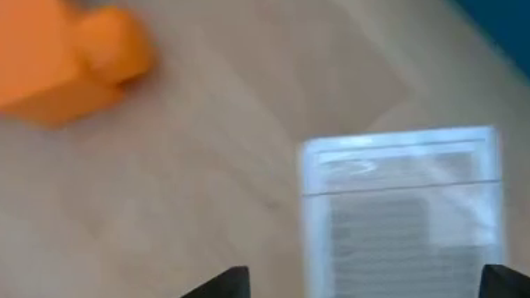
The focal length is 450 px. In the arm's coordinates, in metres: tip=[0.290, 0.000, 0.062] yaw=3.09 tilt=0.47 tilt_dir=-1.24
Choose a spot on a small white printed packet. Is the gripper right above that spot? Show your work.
Small white printed packet: at (402, 266)
Going straight down, the gripper lands at: (379, 267)
Gap right in the picture ≈ 0.009 m
Gap up in the picture ≈ 0.000 m
Picture right, in the arm's axes = (cos(yaw), sin(yaw)) = (cos(3.09), sin(3.09)) = (-0.999, 0.052)
Picture up, in the arm's axes = (-sin(yaw), cos(yaw)) = (-0.052, -0.999)
Move = gap right · picture right + gap up · picture up = 0.009 · (-0.999, 0.052) + 0.000 · (-0.052, -0.999) = (-0.009, 0.000) m
Target = tip + move = (0.290, 0.000) + (-0.009, 0.000) = (0.281, 0.000) m
Distance to move = √((-0.009)² + 0.000²) = 0.009 m
Lined up (within 0.02 m)? 0.009 < 0.02, so yes
